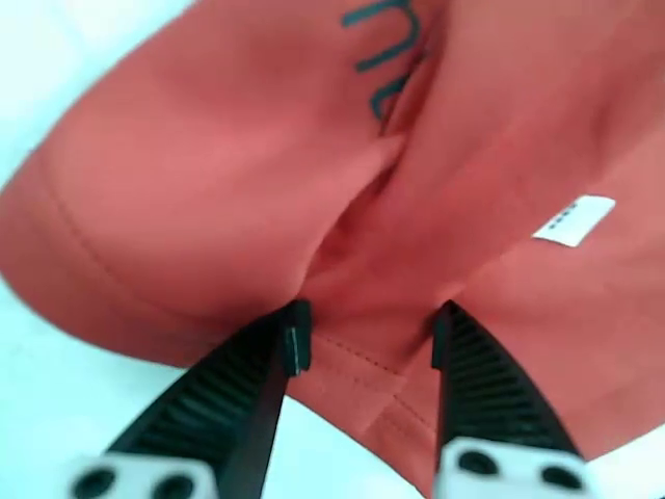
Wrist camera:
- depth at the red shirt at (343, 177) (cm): 11
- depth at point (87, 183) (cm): 11
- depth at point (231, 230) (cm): 11
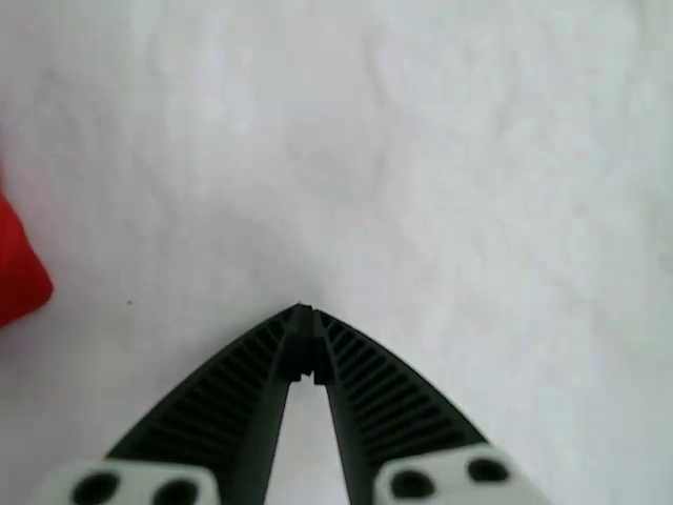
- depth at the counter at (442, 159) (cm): 12
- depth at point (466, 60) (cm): 12
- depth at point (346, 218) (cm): 12
